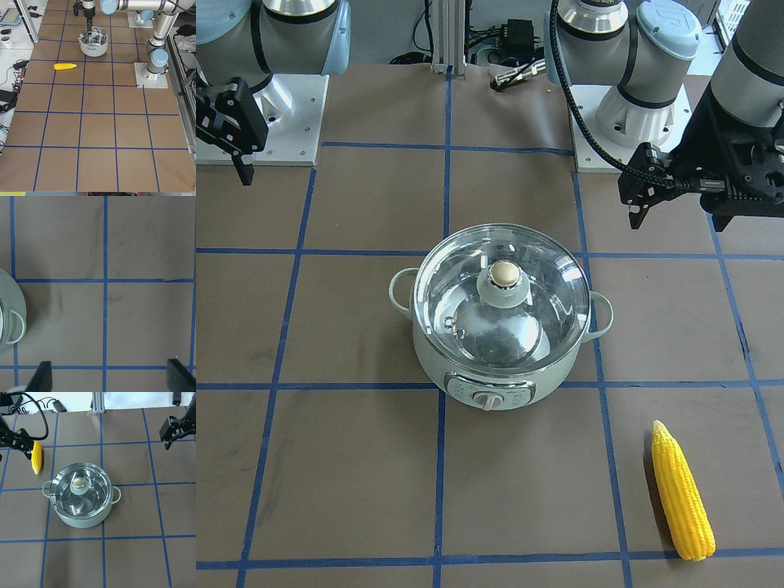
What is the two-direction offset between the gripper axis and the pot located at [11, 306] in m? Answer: 0.189 left and 0.010 up
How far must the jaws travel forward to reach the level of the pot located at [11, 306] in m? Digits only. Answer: 0.248
